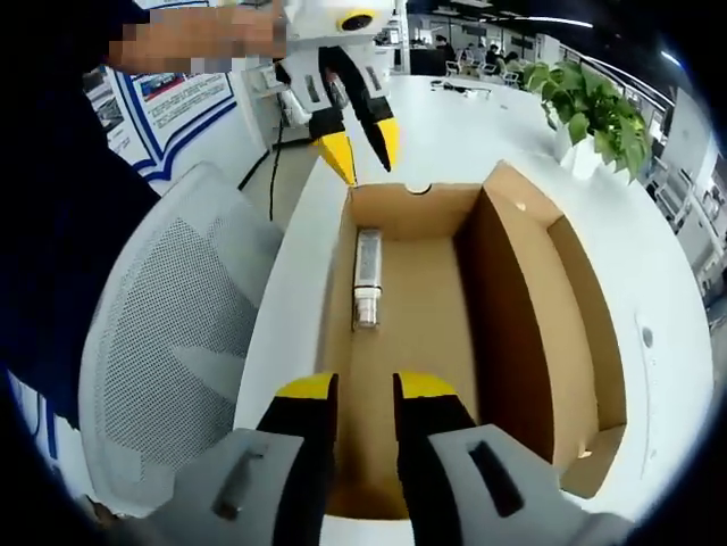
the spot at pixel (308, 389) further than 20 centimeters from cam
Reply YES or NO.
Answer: NO
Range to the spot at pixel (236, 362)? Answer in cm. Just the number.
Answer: 25.8
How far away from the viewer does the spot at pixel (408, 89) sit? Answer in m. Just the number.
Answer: 0.856
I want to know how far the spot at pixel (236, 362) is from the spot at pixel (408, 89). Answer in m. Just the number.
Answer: 1.171
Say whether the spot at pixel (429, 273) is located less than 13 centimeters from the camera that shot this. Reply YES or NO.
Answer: NO
